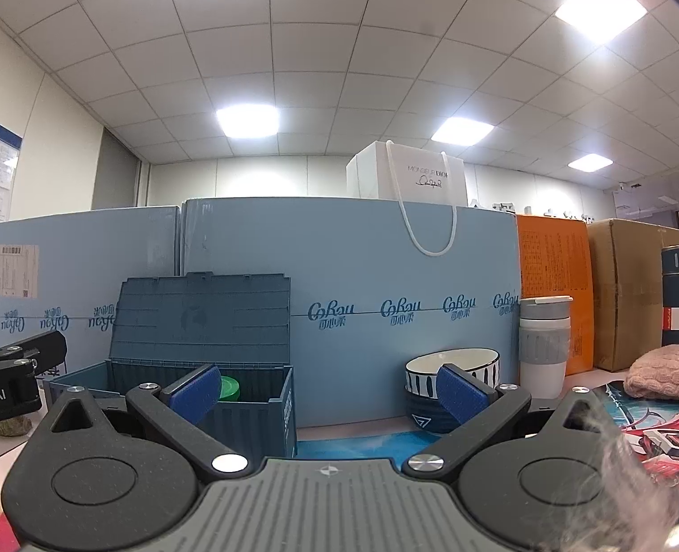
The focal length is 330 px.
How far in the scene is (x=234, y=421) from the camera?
0.193m

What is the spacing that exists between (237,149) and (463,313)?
155.43 inches

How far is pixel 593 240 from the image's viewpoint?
491 millimetres

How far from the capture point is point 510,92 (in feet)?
7.874

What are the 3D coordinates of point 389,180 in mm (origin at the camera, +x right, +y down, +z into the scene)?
(65, -125, 422)

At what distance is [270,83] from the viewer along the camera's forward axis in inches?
95.56

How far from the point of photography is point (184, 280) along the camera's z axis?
1.101ft

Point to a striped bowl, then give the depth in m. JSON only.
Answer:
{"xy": [421, 381], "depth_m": 0.317}

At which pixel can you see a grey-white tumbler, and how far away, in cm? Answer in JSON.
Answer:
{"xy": [544, 343], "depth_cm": 37.7}

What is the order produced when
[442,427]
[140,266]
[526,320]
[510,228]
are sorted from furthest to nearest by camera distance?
1. [510,228]
2. [526,320]
3. [140,266]
4. [442,427]

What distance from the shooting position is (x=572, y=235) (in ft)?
1.624

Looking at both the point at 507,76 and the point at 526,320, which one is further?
the point at 507,76

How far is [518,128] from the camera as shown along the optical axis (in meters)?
3.059

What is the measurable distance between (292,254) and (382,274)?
10.7 cm

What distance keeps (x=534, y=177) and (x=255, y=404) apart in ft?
17.767

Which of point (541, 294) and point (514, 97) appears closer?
point (541, 294)

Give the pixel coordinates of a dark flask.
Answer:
[676,294]

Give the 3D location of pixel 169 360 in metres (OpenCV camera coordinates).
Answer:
(-0.168, 0.083, 0.293)

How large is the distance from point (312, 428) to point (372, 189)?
1.015 feet

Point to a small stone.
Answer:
[13,423]

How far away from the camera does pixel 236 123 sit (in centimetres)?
308.3
